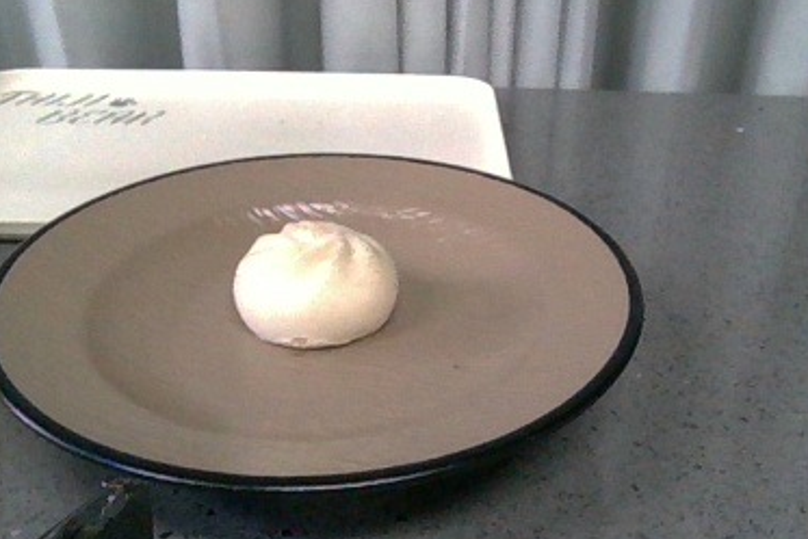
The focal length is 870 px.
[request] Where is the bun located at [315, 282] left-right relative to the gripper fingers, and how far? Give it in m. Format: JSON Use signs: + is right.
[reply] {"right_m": -0.042}
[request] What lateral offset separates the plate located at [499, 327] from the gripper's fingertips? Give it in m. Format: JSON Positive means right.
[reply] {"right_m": 0.023}
